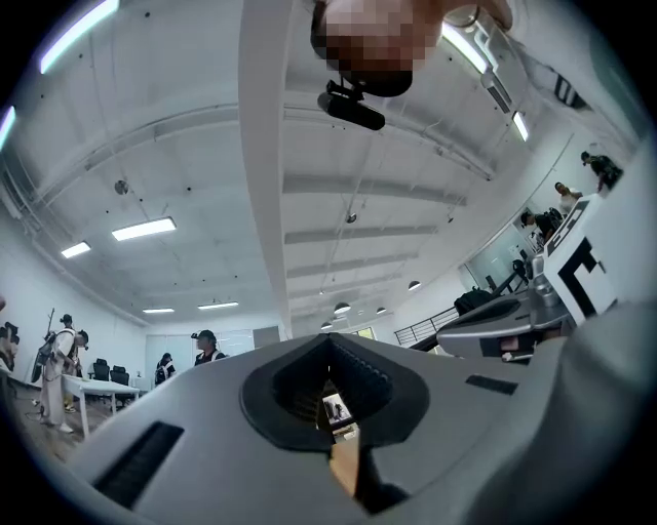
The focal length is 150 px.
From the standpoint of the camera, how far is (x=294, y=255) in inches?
170.73

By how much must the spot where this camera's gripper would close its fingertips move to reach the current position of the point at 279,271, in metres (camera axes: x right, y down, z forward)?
(-0.599, 0.082, 1.752)

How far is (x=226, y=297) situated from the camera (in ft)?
16.555

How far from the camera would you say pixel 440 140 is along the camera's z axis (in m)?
2.075

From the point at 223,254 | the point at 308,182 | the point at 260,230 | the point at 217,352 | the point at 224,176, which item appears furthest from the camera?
the point at 223,254

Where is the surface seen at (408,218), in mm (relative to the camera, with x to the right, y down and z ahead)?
(2387, -1234, 4256)

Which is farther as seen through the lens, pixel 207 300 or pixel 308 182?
pixel 207 300

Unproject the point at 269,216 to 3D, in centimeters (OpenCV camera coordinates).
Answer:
(-45.5, -33.9, 114.9)

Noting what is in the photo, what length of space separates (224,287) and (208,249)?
1989 mm

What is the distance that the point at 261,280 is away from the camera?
193.94 inches

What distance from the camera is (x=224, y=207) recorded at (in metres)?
2.498

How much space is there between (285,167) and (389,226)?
10.797ft

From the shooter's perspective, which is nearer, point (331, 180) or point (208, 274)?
point (331, 180)

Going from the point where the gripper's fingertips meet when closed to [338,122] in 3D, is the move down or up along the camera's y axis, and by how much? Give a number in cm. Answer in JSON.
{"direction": "up", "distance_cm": 188.7}

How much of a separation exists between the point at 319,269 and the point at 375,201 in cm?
278.6

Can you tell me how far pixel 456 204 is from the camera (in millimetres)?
3938

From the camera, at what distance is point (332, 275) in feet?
18.185

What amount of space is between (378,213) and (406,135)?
6.509 ft

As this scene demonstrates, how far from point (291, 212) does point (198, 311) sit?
500.3 centimetres

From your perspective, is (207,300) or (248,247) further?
(207,300)

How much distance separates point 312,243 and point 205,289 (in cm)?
408.8

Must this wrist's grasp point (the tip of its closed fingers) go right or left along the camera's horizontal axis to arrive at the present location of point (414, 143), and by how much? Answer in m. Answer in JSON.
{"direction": "right", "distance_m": 1.506}

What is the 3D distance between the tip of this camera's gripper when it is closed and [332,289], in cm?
651.6

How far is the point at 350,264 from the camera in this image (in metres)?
5.399

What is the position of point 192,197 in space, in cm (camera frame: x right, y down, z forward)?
(-234.8, -109.5, 208.6)

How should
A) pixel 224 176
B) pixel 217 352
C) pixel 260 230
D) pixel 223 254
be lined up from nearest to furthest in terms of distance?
1. pixel 260 230
2. pixel 217 352
3. pixel 224 176
4. pixel 223 254

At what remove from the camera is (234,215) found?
8.939 ft
